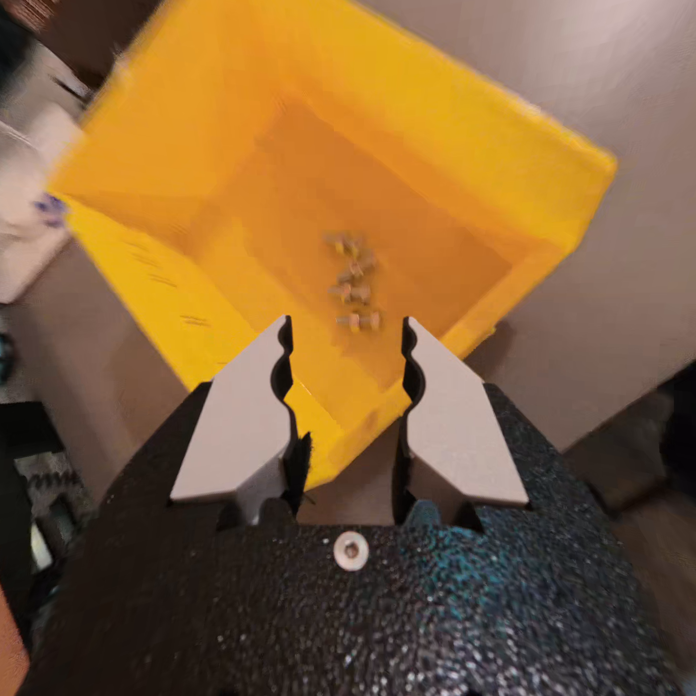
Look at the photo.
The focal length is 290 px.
> distance camera the surface at [313, 500]
Answer in meters. Leave out the unit.
0.251
> Tell me if the surface at [226, 349] is nearer to the camera than 0.1 m. Answer yes or no.
no
> I wonder if the surface at [651, 244] is further away from the camera than the surface at [221, 79]. Answer yes or no.
no
> Let me know whether the surface at [468, 239] is farther from the camera than 0.13 m. Answer yes or no.
yes
> Depth to the surface at [150, 186], please. Answer in meters. Leave out the unit.
0.252
